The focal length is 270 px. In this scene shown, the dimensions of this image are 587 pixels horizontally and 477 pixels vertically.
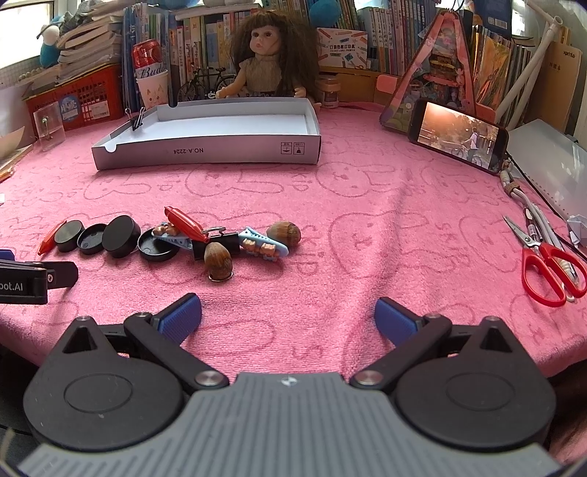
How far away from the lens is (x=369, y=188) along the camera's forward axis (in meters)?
0.275

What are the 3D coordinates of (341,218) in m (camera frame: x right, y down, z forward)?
(0.043, -0.014, 0.231)

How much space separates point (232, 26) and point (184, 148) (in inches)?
17.45

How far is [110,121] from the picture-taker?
0.545 meters

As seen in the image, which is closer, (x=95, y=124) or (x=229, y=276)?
(x=229, y=276)

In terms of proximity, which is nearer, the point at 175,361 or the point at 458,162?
the point at 175,361

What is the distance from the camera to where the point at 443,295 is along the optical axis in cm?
16.5

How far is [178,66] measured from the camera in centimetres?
54.6

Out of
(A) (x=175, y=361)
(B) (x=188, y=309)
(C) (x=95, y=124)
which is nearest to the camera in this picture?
(A) (x=175, y=361)

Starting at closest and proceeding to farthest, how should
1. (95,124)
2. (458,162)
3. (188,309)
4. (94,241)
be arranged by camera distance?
(188,309)
(94,241)
(458,162)
(95,124)

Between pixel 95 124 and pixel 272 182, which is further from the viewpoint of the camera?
pixel 95 124

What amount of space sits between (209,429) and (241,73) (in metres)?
0.599

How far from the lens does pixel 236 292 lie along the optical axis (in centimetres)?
16.8

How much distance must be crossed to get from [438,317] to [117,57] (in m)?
0.781

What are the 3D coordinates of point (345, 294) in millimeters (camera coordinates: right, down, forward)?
(35, 38, 168)

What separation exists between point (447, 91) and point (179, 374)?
1.679ft

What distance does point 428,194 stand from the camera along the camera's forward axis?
0.892 feet

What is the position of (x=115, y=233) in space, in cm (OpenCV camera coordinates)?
(-13.7, 0.0, 18.2)

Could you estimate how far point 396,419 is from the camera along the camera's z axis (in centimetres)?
4.1

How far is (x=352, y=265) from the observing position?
0.188 metres

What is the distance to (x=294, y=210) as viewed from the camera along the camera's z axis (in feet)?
0.785

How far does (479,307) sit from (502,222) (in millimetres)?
146

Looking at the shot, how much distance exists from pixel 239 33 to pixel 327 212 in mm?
470
